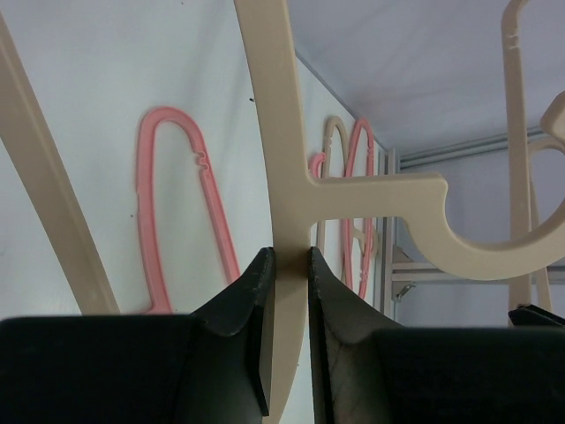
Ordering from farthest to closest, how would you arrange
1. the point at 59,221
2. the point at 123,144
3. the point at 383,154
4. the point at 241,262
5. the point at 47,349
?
the point at 383,154 → the point at 241,262 → the point at 123,144 → the point at 59,221 → the point at 47,349

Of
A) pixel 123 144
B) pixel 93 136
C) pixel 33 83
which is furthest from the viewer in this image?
pixel 123 144

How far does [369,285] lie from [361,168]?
0.25m

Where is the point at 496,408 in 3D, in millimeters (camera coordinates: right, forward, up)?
(18, 29, -16)

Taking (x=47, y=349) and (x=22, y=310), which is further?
(x=22, y=310)

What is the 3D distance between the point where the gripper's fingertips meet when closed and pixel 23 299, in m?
0.24

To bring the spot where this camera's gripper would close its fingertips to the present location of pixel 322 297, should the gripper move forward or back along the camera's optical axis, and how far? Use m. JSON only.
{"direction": "back", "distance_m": 0.058}

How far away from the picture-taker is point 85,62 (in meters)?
0.32

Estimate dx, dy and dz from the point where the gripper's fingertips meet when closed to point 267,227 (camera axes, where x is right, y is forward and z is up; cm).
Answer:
(-2.9, 34.3, -0.2)

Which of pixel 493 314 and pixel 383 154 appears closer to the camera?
pixel 493 314

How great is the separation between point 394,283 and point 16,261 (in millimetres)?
637

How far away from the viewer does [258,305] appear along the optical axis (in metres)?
0.09

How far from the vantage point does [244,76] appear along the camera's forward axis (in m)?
0.49

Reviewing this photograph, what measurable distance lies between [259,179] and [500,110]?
573mm

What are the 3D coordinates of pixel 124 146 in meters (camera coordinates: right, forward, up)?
(-0.162, 0.343, 0.066)

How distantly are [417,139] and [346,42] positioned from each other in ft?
1.17

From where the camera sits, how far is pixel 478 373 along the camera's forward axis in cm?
3.0

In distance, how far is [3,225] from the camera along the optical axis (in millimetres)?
260

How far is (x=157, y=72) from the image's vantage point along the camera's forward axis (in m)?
0.38

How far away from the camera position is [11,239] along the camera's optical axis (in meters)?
0.26

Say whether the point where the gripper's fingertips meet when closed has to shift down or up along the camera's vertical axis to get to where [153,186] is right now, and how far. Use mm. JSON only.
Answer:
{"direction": "up", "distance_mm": 46}

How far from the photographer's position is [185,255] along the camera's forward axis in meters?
0.38

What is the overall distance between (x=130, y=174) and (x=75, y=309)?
13.4cm

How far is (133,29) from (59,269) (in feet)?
0.84

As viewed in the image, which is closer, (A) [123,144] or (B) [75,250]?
(B) [75,250]

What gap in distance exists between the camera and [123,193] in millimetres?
335

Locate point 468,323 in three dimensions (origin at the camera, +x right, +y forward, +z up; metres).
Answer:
(0.018, 0.033, -0.011)
